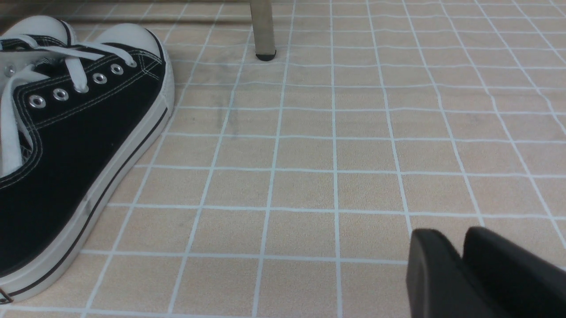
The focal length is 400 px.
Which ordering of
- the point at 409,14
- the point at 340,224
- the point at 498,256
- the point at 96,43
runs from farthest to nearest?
the point at 409,14, the point at 96,43, the point at 340,224, the point at 498,256

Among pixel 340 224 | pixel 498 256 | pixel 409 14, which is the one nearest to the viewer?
pixel 498 256

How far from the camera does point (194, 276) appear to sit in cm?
26.0

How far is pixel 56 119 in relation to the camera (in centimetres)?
26.3

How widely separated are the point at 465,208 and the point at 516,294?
0.219 metres

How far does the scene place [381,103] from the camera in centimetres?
38.5

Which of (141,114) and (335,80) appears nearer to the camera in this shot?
(141,114)

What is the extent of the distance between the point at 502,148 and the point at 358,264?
0.170 meters

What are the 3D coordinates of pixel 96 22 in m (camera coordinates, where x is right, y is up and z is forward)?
(-0.252, 0.187, 0.541)

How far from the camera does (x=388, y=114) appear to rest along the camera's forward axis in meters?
0.373

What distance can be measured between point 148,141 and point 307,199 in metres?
0.147

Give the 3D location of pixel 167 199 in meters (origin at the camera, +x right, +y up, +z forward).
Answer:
(-0.089, -0.029, 0.306)

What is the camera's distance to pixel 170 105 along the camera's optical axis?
0.376m

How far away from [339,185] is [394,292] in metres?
0.092

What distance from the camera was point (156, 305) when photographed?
246 mm

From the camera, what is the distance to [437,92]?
1.297 ft

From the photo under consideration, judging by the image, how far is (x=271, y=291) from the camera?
0.251 meters

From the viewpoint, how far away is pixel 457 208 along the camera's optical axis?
29.3 cm

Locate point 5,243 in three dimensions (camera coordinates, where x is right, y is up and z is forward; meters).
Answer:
(-0.157, -0.046, 0.227)

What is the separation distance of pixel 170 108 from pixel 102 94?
7.8 cm

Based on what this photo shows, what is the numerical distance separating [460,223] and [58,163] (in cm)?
27.3

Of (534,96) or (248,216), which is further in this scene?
(534,96)

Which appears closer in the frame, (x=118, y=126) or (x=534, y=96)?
(x=118, y=126)
